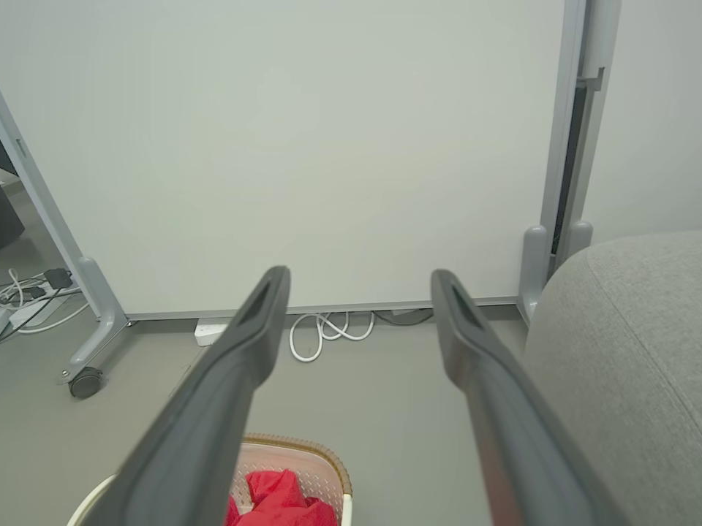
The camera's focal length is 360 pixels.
What distance separates the spot at (374, 175) from the camera (centimeters)? Digits only.
Answer: 63.0
What distance separates the spot at (284, 361) from the camera (centimeters)? Digits only.
Answer: 77.4
What distance separates the spot at (103, 324) from the camera (centimeters)? Digits only.
Answer: 84.3
What distance separates the spot at (502, 290) from the camera (centimeters)? Digits only.
Answer: 72.6
What distance separates the spot at (535, 196) from the camera (centimeters)? Digits only.
Answer: 61.8
What distance separates the spot at (618, 429) from the camera (centimeters)? Digits only.
Answer: 25.5
How far away from the viewer does the spot at (300, 470) sit (centimeters)? Digits only.
Answer: 45.1
Compute the norm of the vector from the spot at (284, 361) to the spot at (502, 290). Give it in centimeters. Digits only.
Answer: 48.1
